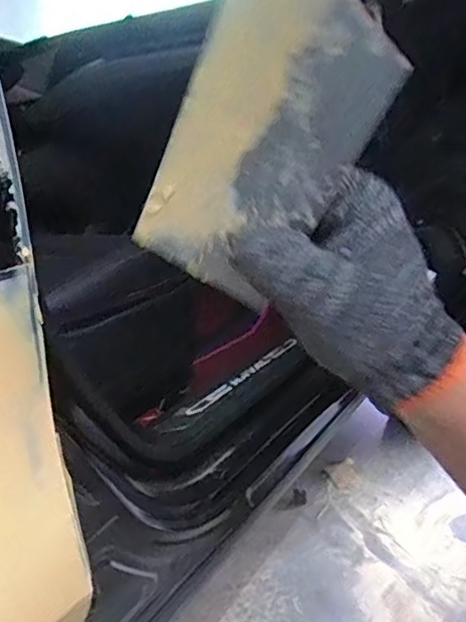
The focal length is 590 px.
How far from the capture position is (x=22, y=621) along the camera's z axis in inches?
15.34

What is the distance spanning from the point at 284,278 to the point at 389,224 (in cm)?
5.4

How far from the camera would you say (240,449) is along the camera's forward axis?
0.851 meters

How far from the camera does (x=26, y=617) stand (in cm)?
39.2

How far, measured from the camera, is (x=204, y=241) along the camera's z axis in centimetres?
28.0

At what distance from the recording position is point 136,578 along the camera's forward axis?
61.4 cm

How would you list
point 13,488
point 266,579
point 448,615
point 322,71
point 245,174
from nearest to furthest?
point 322,71
point 245,174
point 13,488
point 448,615
point 266,579

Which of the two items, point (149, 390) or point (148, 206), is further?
point (149, 390)

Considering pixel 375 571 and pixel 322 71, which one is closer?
pixel 322 71

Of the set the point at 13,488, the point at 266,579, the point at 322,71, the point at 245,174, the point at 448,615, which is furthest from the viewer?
the point at 266,579

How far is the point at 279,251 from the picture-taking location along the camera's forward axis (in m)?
0.242

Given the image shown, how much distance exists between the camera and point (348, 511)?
1389 millimetres

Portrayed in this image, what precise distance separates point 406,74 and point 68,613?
402 mm

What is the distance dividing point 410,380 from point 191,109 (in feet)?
0.497

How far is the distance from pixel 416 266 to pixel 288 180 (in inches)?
2.63

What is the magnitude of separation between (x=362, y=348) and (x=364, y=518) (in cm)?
122.1

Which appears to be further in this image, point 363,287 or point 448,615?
point 448,615

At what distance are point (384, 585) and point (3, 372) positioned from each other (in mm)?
1039

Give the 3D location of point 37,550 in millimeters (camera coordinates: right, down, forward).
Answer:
(-134, 165, 395)

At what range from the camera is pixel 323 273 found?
239 millimetres

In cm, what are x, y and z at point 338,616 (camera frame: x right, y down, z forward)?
(19.4, 56.3, 108.5)

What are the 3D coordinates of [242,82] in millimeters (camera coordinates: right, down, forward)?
(4, -93, 239)

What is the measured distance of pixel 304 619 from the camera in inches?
42.51
